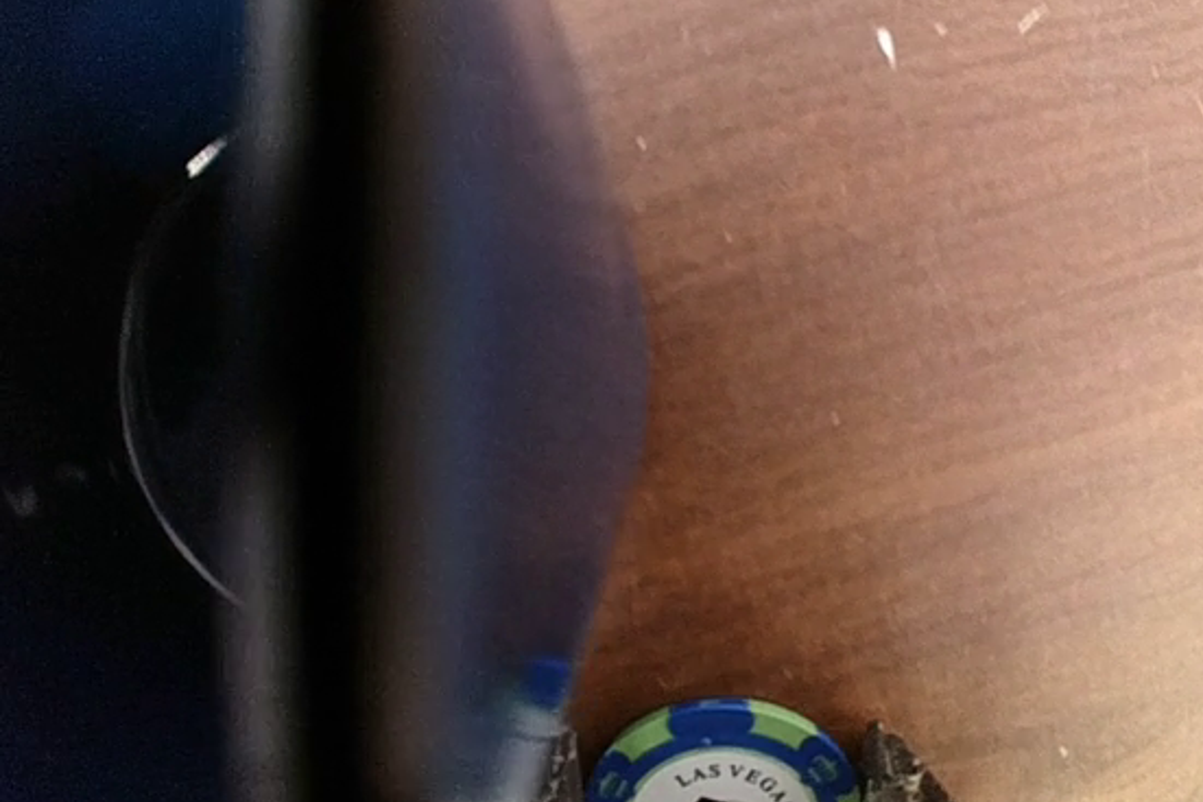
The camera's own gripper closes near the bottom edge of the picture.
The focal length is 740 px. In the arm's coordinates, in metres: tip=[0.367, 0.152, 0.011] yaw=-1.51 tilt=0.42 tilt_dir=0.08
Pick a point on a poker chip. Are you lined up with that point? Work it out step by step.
Poker chip: pixel (721, 800)
Where the gripper would land: (721, 772)
Offset right in the picture ≈ 0.001 m
Offset up in the picture ≈ -0.001 m
Picture right, in the arm's axes = (cos(yaw), sin(yaw)) = (cos(-1.51), sin(-1.51)) = (0.061, -0.998)
Picture up, in the arm's axes = (-sin(yaw), cos(yaw)) = (0.998, 0.061)
Move = offset right * picture right + offset up * picture up = 0.001 * (0.061, -0.998) + (-0.001) * (0.998, 0.061) = (-0.001, -0.001) m
New position = tip + move = (0.367, 0.152) + (-0.001, -0.001) = (0.366, 0.151) m
Length of the move = sqrt((-0.001)^2 + (-0.001)^2) = 0.001 m
Lined up (within 0.02 m)? 0.001 < 0.02, so yes
